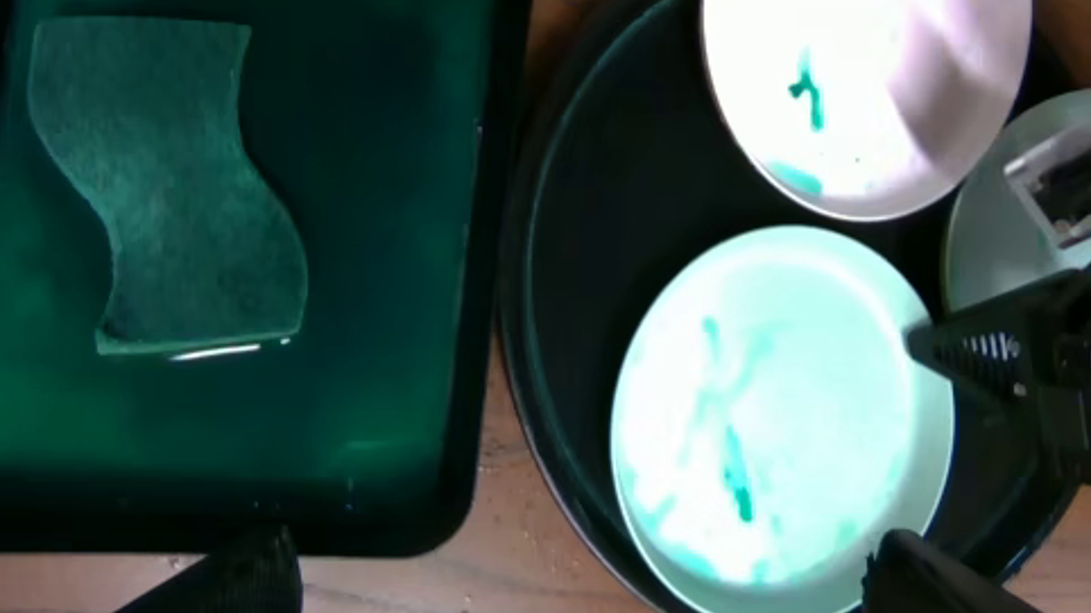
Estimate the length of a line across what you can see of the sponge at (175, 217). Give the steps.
Real size ≈ 12.5 cm
Opposite edges: (125, 19), (209, 348)
Apparent size = √((209 - 125)² + (348 - 19)²) = 340 px
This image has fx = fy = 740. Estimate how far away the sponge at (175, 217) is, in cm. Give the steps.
Depth = focal length × real size / apparent size = 740 × 12.5 / 340 = 27.2 cm
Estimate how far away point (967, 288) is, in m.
0.387
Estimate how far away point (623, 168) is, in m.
0.331
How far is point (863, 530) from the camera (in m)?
0.372
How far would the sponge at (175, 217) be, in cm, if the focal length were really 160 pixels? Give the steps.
Depth = focal length × real size / apparent size = 160 × 12.5 / 340 = 5.9 cm
